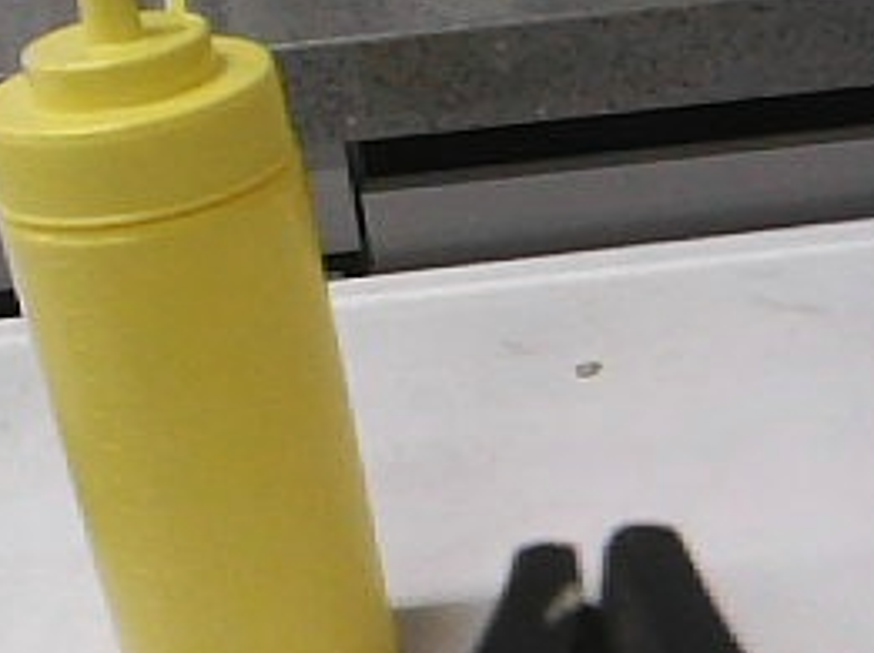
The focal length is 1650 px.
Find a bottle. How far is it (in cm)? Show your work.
Position in the image: (145, 179)
Edge pixels: (44, 373), (326, 299)
Size in the image = sqrt((326 - 44)**2 + (373 - 299)**2) = 292 px
Real size ~ 5.9 cm
Depth = focal length * real size / size in the image = 1650 * 5.9 / 292 = 33.3 cm
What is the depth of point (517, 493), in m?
0.479
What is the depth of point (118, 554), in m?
0.355
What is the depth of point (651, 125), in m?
0.626
